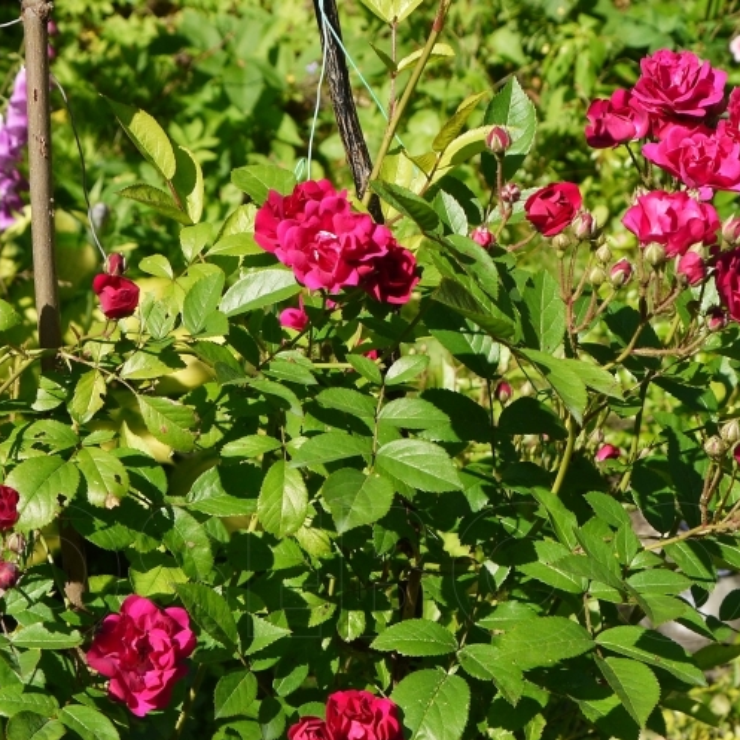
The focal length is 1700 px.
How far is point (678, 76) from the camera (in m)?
0.855
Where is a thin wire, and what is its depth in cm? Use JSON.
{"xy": [82, 166], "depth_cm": 94.3}
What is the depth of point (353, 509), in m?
0.757
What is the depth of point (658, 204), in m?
0.806
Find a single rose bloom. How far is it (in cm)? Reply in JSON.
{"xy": [143, 652], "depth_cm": 80.7}
